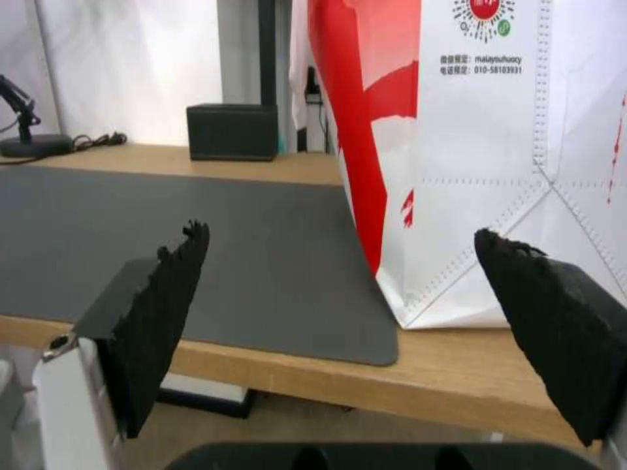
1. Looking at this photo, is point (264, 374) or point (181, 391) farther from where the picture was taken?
point (181, 391)
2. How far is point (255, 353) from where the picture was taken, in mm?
~237 millimetres
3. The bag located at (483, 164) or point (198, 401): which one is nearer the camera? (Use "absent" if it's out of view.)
the bag located at (483, 164)
